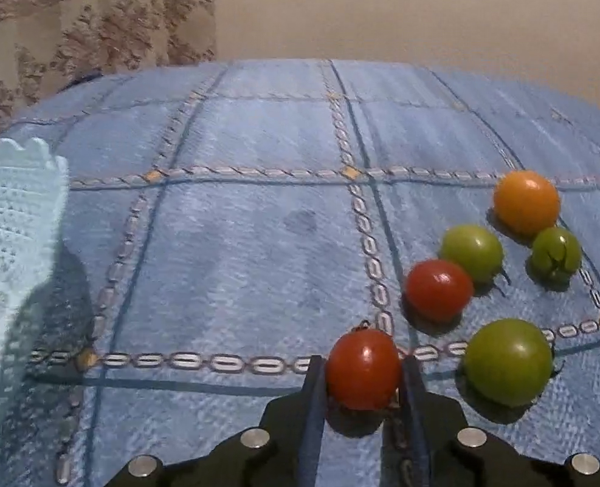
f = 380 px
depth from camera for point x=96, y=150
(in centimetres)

25.6 centimetres or so.

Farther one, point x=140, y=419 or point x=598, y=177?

Point x=598, y=177, I'd say.

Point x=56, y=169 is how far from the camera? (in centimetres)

The camera is 14.5 centimetres from point x=56, y=169.

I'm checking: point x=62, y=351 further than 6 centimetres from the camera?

Yes

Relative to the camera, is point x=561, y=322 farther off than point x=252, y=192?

No

